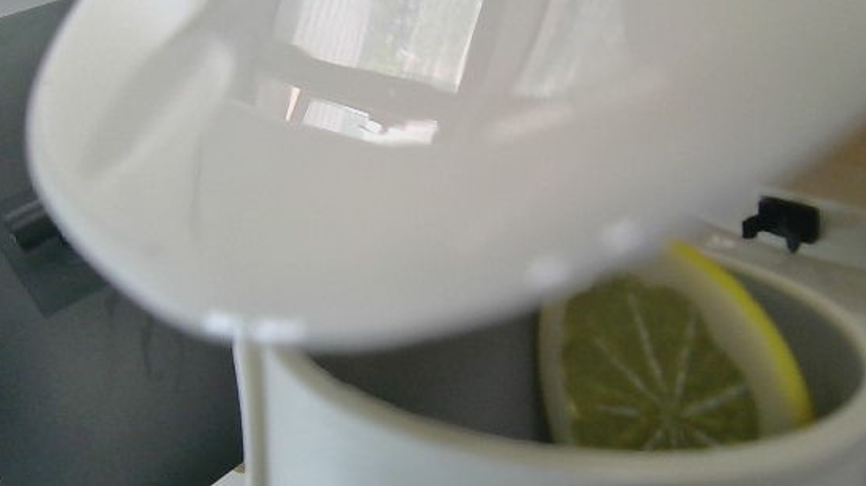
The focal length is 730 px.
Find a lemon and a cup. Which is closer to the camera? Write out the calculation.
Lemon: pixel (663, 356), depth ≈ 14.3 cm
Cup: pixel (409, 482), depth ≈ 9.9 cm
Depths: 9.9 < 14.3
Closer to the camera: cup
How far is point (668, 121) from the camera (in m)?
0.213
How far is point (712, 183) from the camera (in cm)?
20.9
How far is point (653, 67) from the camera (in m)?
0.224
